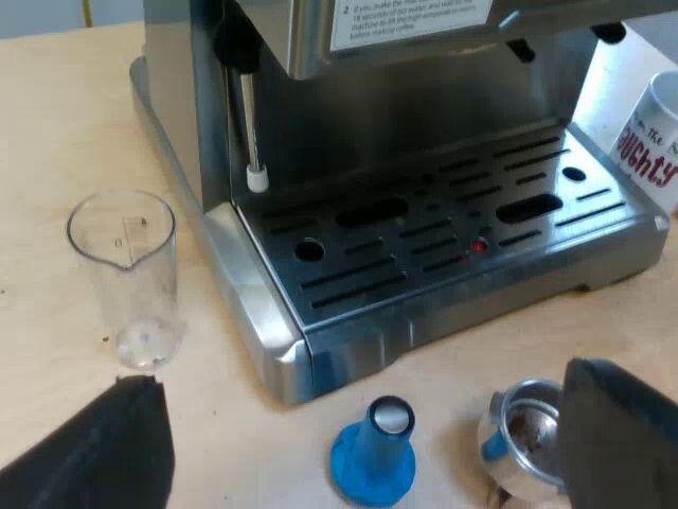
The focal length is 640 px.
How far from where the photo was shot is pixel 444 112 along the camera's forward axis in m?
0.46

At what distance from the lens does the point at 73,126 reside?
0.53 m

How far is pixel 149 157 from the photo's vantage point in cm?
52.0

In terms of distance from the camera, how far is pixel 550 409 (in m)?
0.37

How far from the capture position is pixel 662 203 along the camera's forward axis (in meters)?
0.55

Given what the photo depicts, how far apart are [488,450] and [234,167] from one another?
0.739ft

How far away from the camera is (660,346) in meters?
0.47

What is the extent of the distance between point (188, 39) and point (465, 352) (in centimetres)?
26.4

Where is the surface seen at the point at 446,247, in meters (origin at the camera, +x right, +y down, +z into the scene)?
(0.065, -0.015, 0.426)

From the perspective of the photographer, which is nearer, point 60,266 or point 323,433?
point 323,433

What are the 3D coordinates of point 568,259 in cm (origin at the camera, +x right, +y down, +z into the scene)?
(15.0, -0.8, 44.0)

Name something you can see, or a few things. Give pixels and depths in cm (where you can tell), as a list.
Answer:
- blue tamper (376, 454): 33.7 cm
- espresso machine (423, 137): 46.7 cm
- metal holder (527, 437): 35.9 cm
- empty clear measuring glass (125, 278)
- steam wand (251, 127): 36.5 cm

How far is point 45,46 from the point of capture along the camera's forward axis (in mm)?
592

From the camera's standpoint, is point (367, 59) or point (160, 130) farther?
point (160, 130)

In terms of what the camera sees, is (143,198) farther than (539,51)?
No

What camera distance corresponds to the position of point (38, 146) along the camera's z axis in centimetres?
51.1

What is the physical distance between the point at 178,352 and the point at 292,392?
0.09 m

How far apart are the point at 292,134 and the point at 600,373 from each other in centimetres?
32.5
